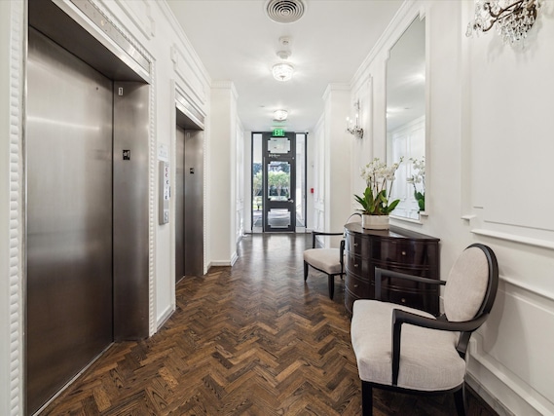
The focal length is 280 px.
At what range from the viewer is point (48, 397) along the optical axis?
5.59 ft

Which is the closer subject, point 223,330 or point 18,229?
point 18,229

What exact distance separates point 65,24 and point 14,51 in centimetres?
53

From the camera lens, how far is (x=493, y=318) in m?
1.65

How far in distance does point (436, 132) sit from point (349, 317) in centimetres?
193

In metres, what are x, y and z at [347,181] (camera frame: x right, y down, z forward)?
(1.24, -0.47, 4.86)

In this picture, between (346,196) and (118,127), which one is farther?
(346,196)

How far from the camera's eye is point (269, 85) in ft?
16.1

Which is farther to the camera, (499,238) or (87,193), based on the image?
(87,193)

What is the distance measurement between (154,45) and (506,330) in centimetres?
337

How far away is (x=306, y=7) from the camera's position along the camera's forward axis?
274 centimetres

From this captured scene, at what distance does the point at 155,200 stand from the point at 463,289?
243 cm

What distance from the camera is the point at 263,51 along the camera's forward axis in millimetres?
3668

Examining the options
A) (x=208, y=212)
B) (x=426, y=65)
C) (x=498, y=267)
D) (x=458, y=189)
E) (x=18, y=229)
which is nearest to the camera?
(x=18, y=229)

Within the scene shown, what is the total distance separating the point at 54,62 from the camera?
1.73 meters

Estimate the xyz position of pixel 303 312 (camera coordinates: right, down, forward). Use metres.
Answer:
(0.29, 1.13, 2.99)

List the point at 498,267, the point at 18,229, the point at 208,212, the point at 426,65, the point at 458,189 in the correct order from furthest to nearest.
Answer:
the point at 208,212 > the point at 426,65 > the point at 458,189 > the point at 498,267 > the point at 18,229

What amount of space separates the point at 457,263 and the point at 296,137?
766 centimetres

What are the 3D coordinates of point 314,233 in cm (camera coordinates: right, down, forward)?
(56, 37, 405)

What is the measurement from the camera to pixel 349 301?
9.35ft

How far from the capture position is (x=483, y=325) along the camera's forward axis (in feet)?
5.64

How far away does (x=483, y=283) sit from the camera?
4.75 ft

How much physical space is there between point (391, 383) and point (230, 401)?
97cm
